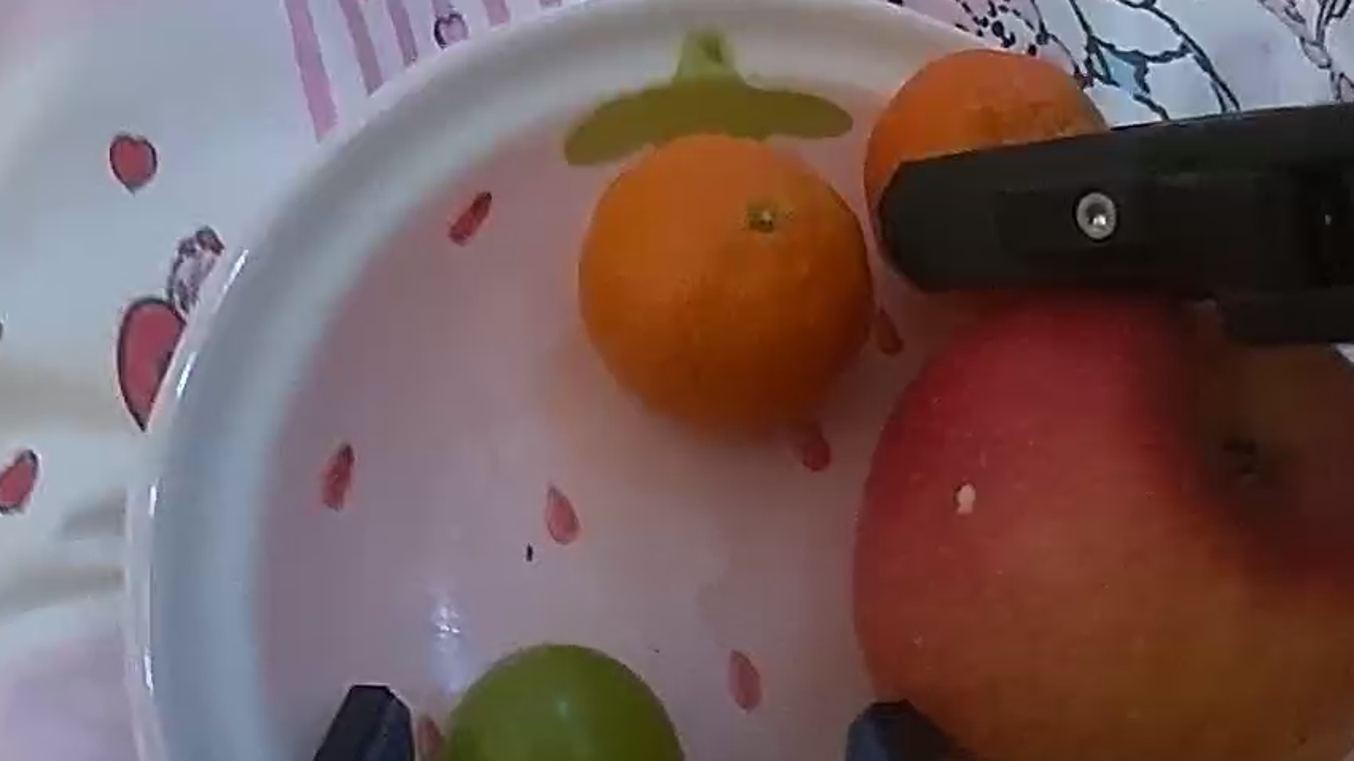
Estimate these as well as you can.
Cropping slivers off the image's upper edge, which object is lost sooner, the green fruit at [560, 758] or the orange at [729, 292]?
the orange
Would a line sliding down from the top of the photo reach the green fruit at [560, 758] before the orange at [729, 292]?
no
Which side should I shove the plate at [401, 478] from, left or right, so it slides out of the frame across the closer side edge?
right
